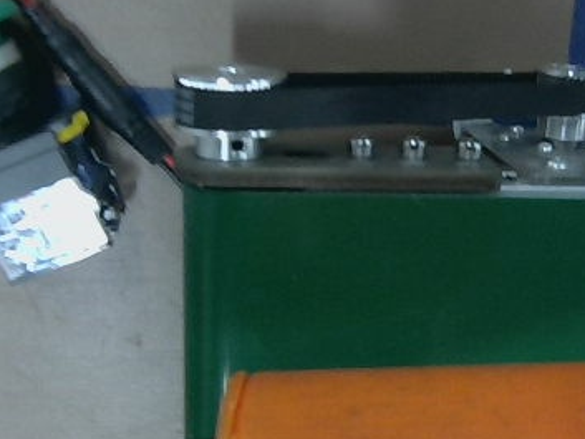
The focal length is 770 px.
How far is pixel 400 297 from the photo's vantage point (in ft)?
0.606

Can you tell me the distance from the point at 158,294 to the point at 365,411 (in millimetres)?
127

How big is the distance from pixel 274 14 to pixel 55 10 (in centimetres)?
6.1

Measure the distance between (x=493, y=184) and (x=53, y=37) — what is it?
0.417 ft

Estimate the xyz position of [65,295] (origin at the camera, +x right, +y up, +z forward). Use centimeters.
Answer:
(-7.1, -2.4, 25.4)

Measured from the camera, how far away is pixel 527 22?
22.8 centimetres

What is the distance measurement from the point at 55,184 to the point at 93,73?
3.5 centimetres

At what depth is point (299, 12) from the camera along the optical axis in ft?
0.730

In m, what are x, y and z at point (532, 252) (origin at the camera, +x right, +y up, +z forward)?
(0.058, -0.008, 0.182)

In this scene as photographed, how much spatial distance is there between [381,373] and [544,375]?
3.2 centimetres

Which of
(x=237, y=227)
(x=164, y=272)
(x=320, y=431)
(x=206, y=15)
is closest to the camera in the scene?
(x=320, y=431)

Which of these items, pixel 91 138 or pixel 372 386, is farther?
pixel 91 138

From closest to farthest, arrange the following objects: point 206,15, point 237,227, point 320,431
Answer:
1. point 320,431
2. point 237,227
3. point 206,15

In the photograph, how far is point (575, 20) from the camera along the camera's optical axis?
22.9 cm

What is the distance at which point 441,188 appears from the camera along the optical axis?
17.8 centimetres

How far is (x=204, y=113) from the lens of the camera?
0.578 ft

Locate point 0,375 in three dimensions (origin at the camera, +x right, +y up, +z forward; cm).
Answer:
(-9.4, -5.0, 26.3)

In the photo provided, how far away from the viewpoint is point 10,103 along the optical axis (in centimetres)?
22.3

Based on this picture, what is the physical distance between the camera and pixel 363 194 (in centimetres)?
17.6

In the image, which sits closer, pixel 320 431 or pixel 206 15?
pixel 320 431

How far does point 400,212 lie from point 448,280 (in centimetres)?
2.2

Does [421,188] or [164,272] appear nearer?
[421,188]

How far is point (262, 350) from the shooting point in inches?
7.38
